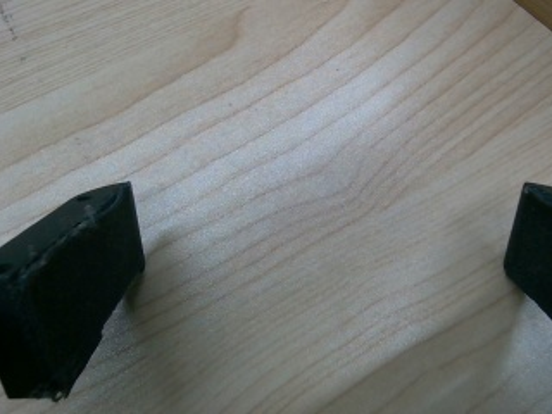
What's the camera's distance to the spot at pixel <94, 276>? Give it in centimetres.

Approximately 7.0 centimeters.

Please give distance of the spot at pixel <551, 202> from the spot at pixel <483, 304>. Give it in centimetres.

Approximately 3.2 centimeters.

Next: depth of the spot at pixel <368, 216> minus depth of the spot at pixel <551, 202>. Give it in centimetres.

Approximately 3.1 centimeters.

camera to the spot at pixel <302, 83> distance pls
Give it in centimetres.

Approximately 11.6 centimeters.

